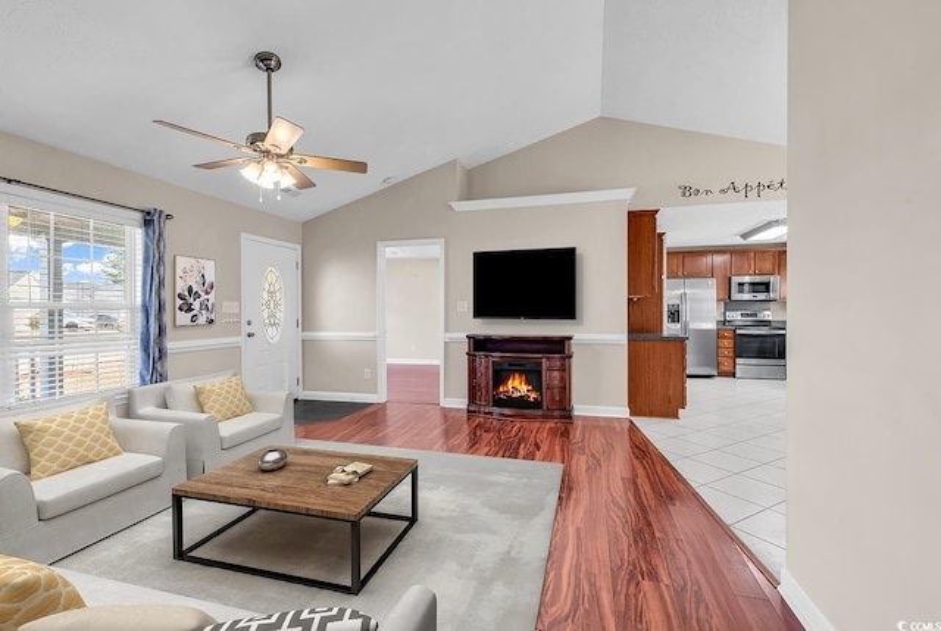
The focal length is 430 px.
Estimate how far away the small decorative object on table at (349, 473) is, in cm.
230.5
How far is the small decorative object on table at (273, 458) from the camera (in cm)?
241.0
